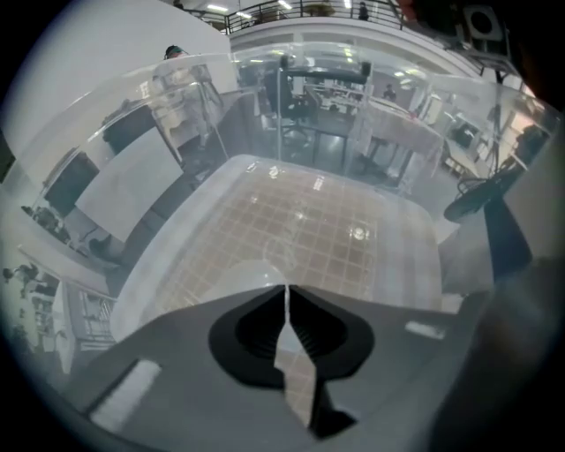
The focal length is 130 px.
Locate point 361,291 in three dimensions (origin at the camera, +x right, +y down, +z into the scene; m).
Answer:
(0.130, 0.121, 0.191)

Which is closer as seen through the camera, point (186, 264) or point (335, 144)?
point (186, 264)

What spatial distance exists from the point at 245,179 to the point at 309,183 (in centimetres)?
16.8

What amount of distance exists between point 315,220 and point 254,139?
278 mm

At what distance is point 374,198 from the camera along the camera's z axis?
29.8cm

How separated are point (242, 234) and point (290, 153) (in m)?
0.249

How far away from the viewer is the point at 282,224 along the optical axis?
0.874 feet

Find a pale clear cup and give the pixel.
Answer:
[244, 275]

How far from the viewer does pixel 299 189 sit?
0.316 meters

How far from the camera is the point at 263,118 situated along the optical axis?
0.280 meters

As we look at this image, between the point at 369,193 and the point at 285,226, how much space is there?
0.235 meters

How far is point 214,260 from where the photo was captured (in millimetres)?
228

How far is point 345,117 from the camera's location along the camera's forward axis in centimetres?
22.5

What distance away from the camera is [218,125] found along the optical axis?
9.26 inches

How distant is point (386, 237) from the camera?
0.796 feet

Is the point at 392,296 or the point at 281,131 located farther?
the point at 281,131

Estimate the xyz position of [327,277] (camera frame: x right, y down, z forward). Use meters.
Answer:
(0.071, 0.096, 0.208)
